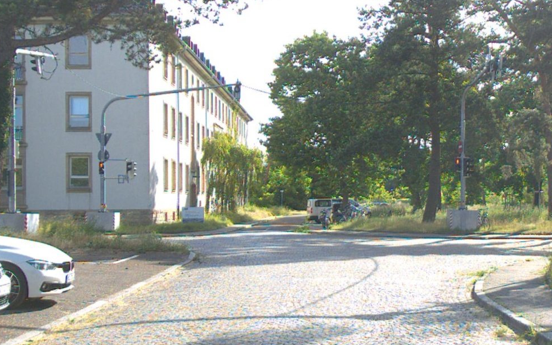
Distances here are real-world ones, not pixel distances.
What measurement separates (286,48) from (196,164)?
14417 millimetres

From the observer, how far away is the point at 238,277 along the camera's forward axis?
18.7 meters

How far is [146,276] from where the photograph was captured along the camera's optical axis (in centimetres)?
1959

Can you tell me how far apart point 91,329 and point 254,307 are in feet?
8.58

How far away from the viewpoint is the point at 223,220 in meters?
63.0

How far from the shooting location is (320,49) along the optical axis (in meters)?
63.8

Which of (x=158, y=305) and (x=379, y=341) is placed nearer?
(x=379, y=341)

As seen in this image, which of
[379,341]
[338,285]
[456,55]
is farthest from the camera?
[456,55]

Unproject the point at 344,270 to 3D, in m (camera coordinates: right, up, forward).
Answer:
(1.51, -2.07, 20.04)

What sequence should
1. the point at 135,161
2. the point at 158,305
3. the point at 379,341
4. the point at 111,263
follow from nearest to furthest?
1. the point at 379,341
2. the point at 158,305
3. the point at 111,263
4. the point at 135,161

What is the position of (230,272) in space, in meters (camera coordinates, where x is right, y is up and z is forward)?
(-0.99, -2.11, 20.30)

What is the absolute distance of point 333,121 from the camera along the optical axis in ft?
205

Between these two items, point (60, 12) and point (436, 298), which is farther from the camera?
point (60, 12)

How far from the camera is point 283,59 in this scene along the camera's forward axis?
64894 millimetres

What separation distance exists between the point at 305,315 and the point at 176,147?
52763mm

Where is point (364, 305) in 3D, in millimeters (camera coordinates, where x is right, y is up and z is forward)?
(1329, -1905, 13576)

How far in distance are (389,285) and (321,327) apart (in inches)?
231

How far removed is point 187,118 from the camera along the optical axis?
6992cm

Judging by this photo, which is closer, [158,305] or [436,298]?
[158,305]

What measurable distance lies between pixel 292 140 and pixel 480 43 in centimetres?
2200

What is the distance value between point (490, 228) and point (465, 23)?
15.0 m

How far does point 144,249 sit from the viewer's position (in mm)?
26571

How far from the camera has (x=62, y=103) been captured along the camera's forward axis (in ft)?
182
